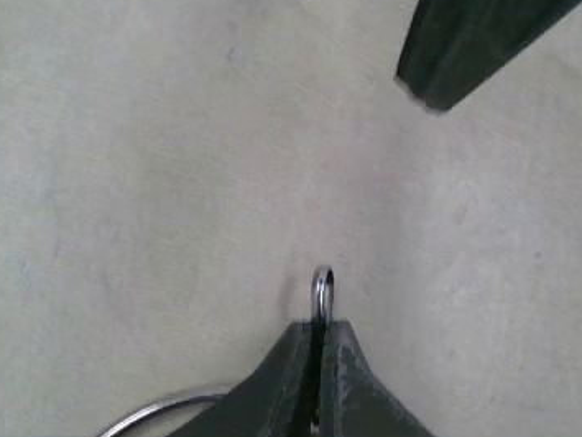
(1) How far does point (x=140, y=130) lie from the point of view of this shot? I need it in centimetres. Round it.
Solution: 16 centimetres
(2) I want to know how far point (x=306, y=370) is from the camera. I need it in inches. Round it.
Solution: 5 inches
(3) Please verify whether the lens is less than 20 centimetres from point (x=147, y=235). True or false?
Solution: true
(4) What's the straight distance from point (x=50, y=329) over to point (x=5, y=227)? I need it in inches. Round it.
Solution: 1 inch
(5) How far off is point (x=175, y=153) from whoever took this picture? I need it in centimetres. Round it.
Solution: 16 centimetres
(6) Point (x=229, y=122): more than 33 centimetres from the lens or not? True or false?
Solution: false
